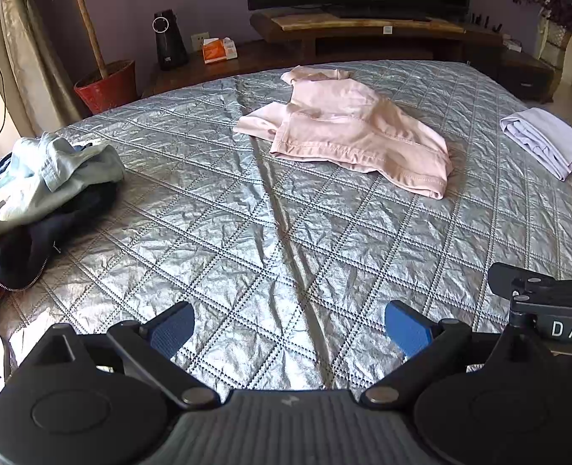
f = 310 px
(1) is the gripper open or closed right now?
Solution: it's open.
(2) What's the straight distance from the spot at pixel x=165, y=101 over to the point at x=106, y=84? I need it in inches. Round it.
Solution: 22
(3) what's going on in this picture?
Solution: a black gripper with blue-grey pads is over a silvery quilted surface with a crumpled pink garment, a folded white cloth and some other clothes on it, and there's wooden furniture and a red pot behind.
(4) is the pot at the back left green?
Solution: no, the pot at the back left is red.
